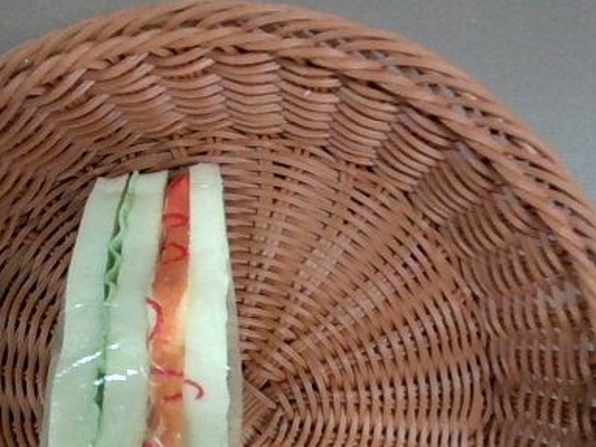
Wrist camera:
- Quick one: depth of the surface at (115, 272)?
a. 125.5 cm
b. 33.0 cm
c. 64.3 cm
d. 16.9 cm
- d
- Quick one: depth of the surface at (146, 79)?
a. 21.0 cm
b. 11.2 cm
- a
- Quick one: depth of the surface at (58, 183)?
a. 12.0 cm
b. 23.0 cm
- b
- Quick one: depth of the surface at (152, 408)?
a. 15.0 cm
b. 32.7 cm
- a
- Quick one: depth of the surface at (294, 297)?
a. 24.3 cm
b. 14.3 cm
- a
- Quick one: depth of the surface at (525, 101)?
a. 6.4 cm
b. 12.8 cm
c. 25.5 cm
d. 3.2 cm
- c
